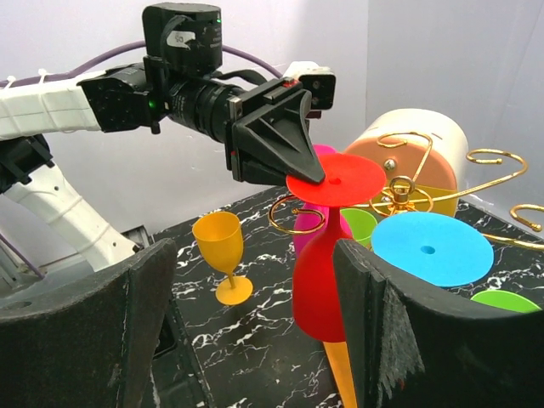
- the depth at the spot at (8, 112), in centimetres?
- 38.8 centimetres from the camera.
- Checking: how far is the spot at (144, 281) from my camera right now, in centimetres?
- Roughly 11.0 centimetres from the viewpoint.
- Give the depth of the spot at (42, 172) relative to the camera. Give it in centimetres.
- Roughly 46.9 centimetres from the viewpoint.
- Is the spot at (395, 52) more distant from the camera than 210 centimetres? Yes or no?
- no
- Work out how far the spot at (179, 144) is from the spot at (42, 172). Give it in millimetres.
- About 385 millimetres, straight-line.
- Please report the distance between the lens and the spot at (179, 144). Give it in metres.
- Roughly 0.827 metres from the viewpoint.
